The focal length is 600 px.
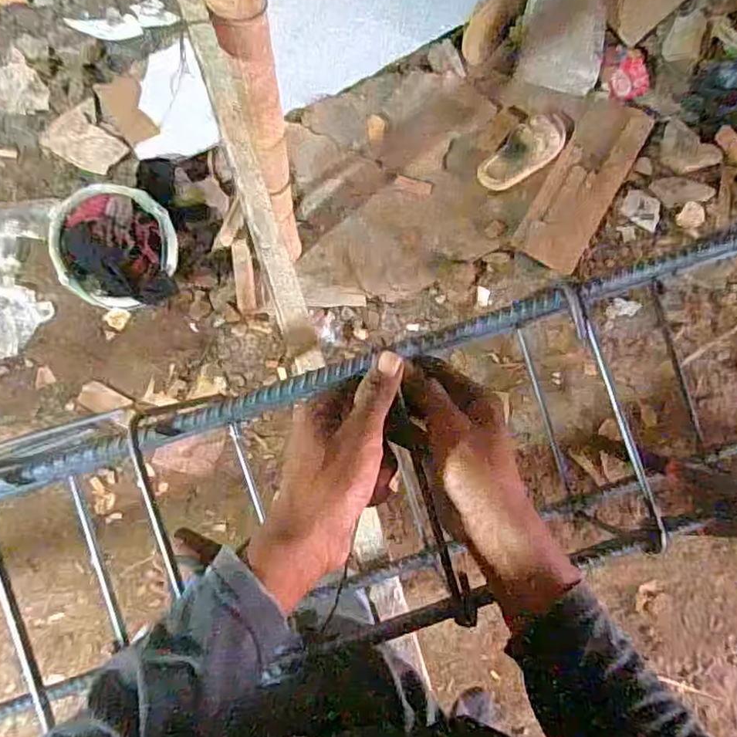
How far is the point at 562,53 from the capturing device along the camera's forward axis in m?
1.411

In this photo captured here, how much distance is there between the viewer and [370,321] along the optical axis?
4.550 ft

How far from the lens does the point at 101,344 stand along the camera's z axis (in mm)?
1398

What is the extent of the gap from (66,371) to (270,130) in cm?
85.5

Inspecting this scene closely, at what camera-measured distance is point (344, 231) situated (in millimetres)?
1375

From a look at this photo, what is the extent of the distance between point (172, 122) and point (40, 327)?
1.806 feet

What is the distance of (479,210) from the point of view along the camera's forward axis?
4.689ft

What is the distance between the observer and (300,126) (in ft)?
4.690

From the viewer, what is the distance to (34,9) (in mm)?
1450

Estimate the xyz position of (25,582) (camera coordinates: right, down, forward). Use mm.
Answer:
(-690, 434, 1267)

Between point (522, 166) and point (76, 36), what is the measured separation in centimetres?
109.5

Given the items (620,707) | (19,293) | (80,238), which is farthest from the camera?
(19,293)

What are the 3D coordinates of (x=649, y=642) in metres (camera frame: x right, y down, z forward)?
(0.637, 0.618, 1.302)

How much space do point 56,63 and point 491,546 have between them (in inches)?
61.94

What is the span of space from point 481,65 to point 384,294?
0.632m

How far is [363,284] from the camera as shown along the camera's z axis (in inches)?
54.37

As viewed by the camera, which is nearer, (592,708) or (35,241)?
(592,708)

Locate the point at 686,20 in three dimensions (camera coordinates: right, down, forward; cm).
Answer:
(84.2, -91.7, 151.4)

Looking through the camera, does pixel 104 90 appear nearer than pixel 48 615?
No

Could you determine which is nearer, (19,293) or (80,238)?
(80,238)

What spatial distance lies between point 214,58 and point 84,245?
80.3 cm

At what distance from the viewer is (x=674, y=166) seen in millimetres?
1461

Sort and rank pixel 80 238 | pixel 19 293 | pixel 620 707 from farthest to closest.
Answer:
1. pixel 19 293
2. pixel 80 238
3. pixel 620 707
